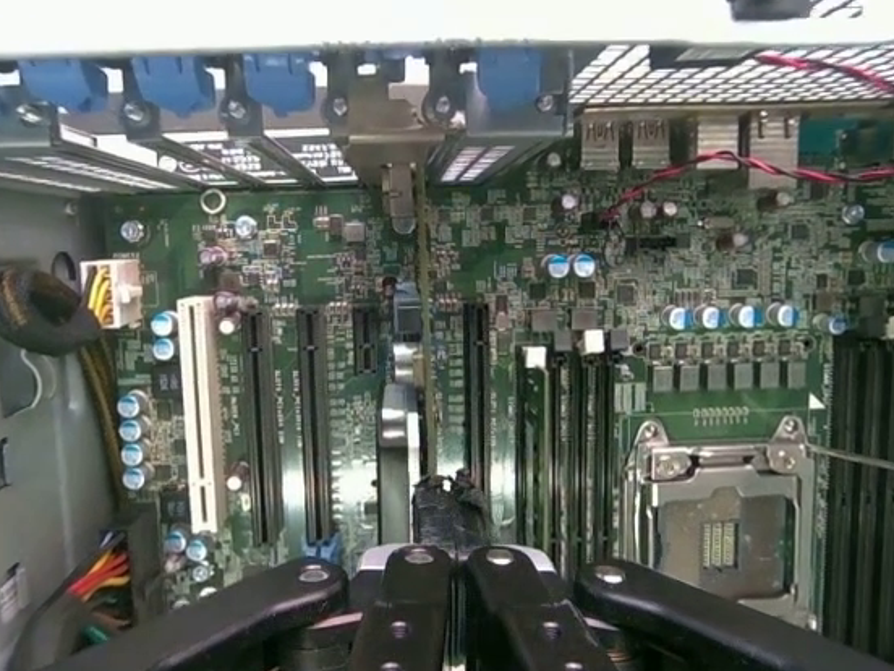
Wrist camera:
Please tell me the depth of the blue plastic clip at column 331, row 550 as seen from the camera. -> 24.2 centimetres.
